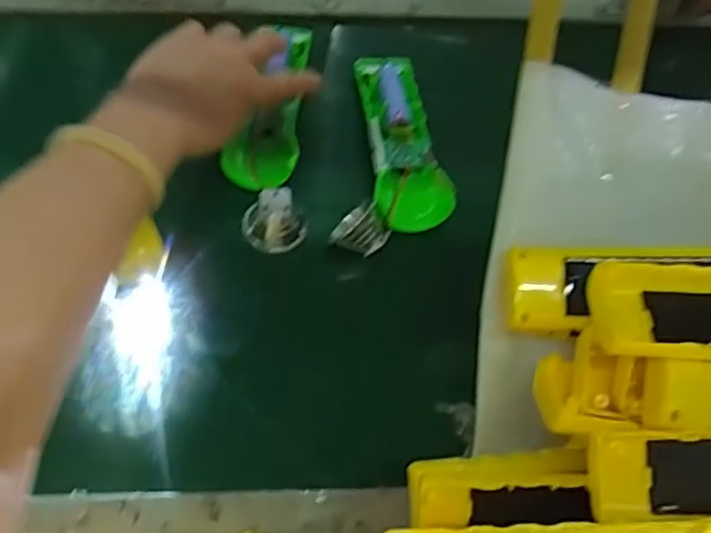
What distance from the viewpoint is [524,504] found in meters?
0.307

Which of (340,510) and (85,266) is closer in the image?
(85,266)

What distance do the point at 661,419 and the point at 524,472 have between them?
0.064m

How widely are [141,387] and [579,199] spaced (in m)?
0.297

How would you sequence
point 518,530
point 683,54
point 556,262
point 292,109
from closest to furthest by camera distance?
1. point 518,530
2. point 556,262
3. point 292,109
4. point 683,54

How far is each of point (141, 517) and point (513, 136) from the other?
0.898ft

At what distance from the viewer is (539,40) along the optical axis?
0.327 metres

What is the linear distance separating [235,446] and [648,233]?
0.953 ft

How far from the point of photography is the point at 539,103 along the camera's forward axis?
0.337 m

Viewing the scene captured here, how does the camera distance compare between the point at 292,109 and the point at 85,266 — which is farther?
the point at 292,109

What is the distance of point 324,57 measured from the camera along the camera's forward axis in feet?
1.792

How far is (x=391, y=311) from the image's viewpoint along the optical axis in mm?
464

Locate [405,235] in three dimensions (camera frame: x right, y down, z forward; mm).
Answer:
(34, -22, 463)

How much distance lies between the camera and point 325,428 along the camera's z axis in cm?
45.5

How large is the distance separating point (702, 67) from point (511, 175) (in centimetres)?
39.8

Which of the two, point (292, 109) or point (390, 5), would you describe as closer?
point (292, 109)

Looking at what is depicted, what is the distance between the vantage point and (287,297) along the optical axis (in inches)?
18.62

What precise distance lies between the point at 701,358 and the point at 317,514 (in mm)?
200

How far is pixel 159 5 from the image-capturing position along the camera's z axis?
22.28 inches

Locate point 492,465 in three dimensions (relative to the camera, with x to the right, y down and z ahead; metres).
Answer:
(0.065, 0.095, 0.324)

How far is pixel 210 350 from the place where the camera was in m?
0.463

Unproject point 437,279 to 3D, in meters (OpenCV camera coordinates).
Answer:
(0.055, 0.009, 0.456)

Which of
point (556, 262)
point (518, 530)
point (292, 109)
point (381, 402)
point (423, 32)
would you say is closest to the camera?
point (518, 530)
